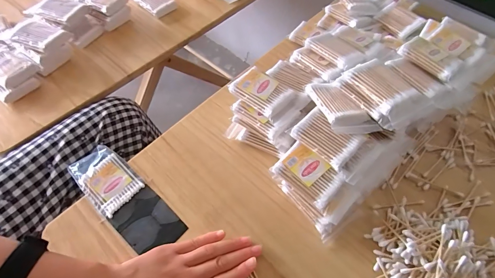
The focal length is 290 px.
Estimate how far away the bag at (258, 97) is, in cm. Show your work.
Endpoints: (240, 76), (285, 107)
Actual size ≈ 7.2 cm
Size in the image = √((285 − 240)² + (107 − 76)²) = 55 px
Distance from the camera = focal length × actual size / size in the image = 290 × 7.2 / 55 = 38.0 cm
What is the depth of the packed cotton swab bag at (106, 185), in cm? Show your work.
Endpoints: (86, 155), (126, 202)
Actual size ≈ 8.1 cm
Size in the image = √((126 − 86)² + (202 − 155)²) = 62 px
Distance from the camera = focal length × actual size / size in the image = 290 × 8.1 / 62 = 37.9 cm
